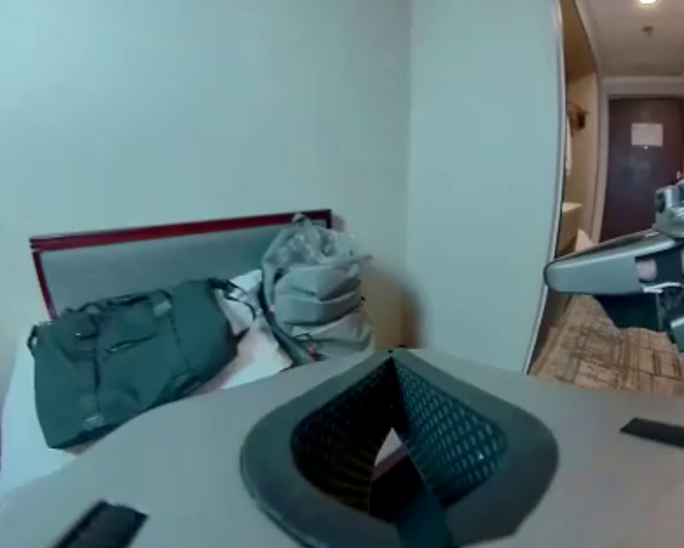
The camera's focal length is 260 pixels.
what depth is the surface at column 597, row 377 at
105.8 centimetres

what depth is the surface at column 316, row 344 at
70.5 centimetres

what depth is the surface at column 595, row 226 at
195.3 centimetres

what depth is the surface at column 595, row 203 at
185.1 centimetres

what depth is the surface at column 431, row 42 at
84.1 centimetres

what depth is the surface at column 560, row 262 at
17.2 centimetres

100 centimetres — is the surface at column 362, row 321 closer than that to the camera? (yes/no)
Yes

